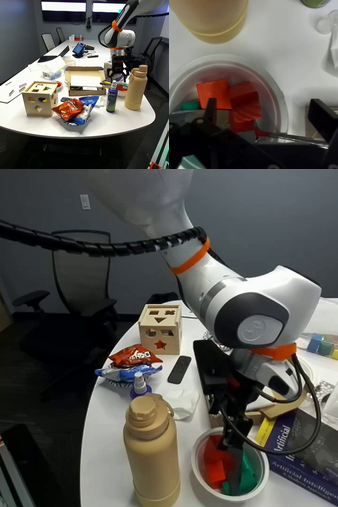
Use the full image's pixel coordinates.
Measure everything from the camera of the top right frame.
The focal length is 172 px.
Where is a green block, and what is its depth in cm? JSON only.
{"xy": [190, 105], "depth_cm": 22.3}
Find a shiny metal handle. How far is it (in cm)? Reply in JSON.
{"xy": [296, 138], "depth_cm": 17.0}
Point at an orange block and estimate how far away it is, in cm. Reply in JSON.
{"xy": [212, 90], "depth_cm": 21.2}
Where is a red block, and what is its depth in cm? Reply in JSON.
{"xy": [245, 101], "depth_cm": 17.8}
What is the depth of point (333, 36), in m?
0.246
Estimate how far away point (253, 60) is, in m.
0.257
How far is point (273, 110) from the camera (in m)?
0.202
